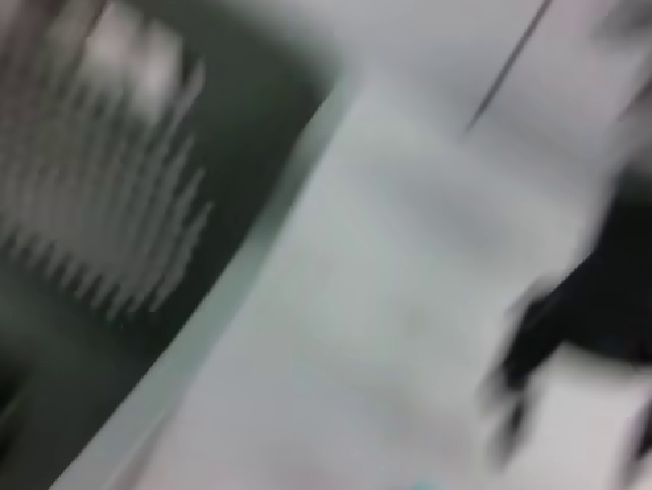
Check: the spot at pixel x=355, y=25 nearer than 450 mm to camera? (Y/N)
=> N
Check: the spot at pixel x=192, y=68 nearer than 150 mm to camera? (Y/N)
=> N
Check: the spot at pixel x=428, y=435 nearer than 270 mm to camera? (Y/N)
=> N
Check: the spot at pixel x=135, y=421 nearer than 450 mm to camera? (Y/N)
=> Y
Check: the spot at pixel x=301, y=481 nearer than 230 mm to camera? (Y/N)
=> N
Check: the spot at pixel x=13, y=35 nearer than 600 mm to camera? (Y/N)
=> Y
